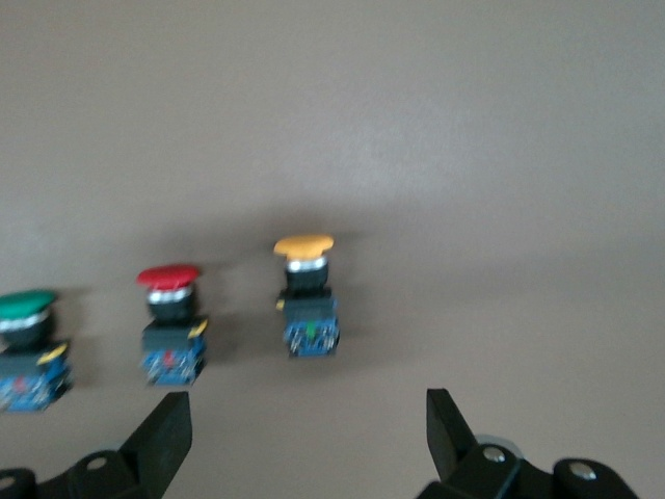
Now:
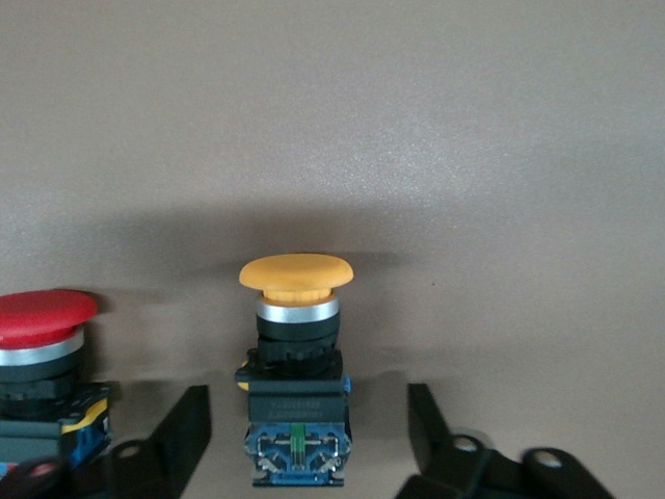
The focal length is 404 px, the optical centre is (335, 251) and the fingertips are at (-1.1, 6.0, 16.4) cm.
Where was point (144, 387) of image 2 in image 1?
[224, 317]
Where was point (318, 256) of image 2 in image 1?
[314, 235]
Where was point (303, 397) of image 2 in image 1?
[312, 308]
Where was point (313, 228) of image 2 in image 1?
[312, 220]
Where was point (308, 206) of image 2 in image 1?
[308, 208]
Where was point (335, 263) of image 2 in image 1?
[323, 238]
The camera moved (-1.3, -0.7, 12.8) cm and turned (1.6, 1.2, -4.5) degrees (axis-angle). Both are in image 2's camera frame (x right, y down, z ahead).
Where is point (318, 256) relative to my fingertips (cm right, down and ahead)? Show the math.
Same point in image 1: (314, 235)
Lens distortion: small, but the point shifts too little to triangulate reliably
Depth by eye ≈ 15.0 cm
Right of the camera = (x - centre x) * depth / focal length = (318 - 335) * 15.0 / 404 = -0.6 cm
Down from the camera = (y - centre y) * depth / focal length = (256 - 251) * 15.0 / 404 = 0.2 cm
Offset = (right, down, depth) - fingertips = (-0.6, 0.2, 15.0) - (-1.1, 6.0, 16.4) = (0.5, -5.8, -1.4) cm
If I closed now, would that point be between the fingertips? no
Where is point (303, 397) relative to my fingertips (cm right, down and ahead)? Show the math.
Same point in image 1: (312, 308)
Lens distortion: small
Corrected for the turn = (312, 308) rotated by (-1.6, -1.2, 4.5) degrees = (299, 317)
Disparity in y = 317 - 397 = -80 px
Pixels from centre = 317 - 251 = 66 px
Depth = (focal length * move down - pixels from centre * move ahead) / disparity = (404 * (-0.7) - 66 * 12.8) / (-80) = (-282.8 - 844.8) / (-80) = -1127.6 / (-80) = 14.1 cm
Right of the camera = (x - centre x) * depth / focal length = (303 - 335) * 14.1 / 404 = -1.1 cm
Down from the camera = (y - centre y) * depth / focal length = (397 - 251) * 14.1 / 404 = 5.1 cm
Offset = (right, down, depth) - fingertips = (-1.1, 5.1, 14.1) - (-1.1, 6.0, 16.4) = (0.0, -0.9, -2.3) cm
If I closed now, would that point be between the fingertips? maybe
